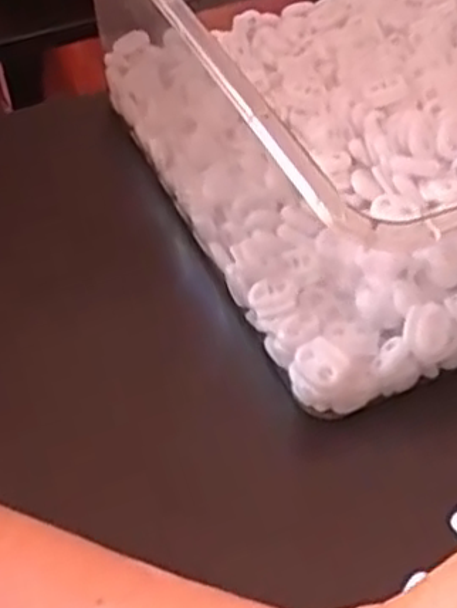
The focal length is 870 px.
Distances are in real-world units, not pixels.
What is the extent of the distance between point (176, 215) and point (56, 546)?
20.7 centimetres

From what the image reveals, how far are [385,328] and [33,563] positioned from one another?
0.598ft

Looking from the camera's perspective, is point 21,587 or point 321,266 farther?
point 321,266

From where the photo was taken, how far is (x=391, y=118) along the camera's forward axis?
428 mm

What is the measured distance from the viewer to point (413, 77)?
457 mm

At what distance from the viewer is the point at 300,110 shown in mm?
463

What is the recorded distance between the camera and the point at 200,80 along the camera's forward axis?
482mm

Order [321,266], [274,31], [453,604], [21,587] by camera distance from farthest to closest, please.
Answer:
[274,31], [321,266], [21,587], [453,604]

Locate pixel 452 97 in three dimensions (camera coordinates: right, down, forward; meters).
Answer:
(0.113, -0.105, 0.439)

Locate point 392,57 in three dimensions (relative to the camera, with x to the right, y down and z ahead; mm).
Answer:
(91, -137, 478)

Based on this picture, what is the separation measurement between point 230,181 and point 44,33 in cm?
20.8

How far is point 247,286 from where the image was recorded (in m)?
0.403

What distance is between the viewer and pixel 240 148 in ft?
1.447

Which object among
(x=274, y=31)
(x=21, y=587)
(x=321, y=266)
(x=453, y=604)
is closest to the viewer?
(x=453, y=604)

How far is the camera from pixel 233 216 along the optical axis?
42.2cm

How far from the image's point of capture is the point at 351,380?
0.370 metres

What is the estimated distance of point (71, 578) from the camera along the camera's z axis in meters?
0.273

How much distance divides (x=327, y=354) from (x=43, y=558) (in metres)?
0.147

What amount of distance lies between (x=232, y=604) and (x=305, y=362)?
0.418 ft

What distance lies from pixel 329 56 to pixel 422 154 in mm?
115

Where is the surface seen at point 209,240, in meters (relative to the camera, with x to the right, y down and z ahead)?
(-0.009, -0.031, 0.425)
